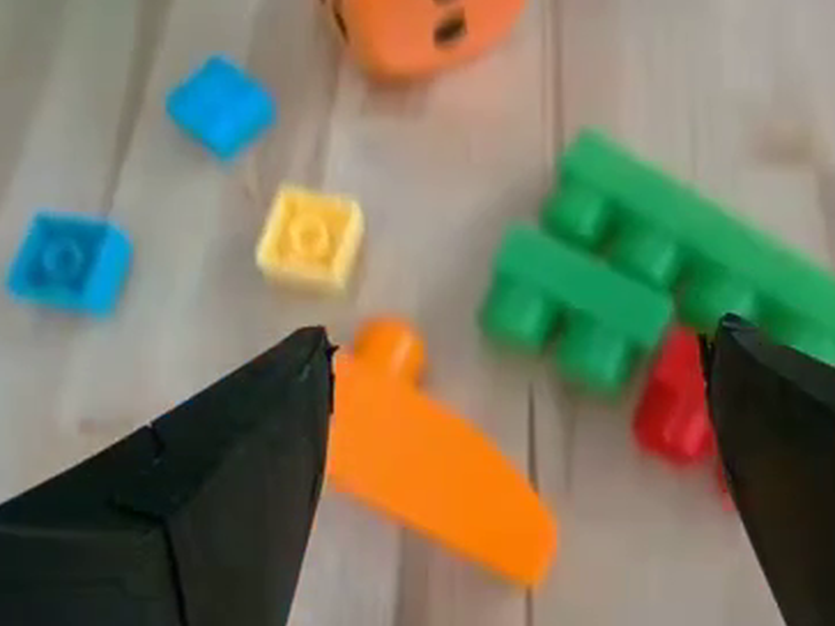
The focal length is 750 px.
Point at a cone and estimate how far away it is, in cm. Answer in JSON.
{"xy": [431, 463], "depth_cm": 23.6}
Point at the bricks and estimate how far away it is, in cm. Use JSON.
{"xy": [675, 268], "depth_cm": 27.2}
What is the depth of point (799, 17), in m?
0.352
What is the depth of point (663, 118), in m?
0.328
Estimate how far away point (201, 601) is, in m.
0.064
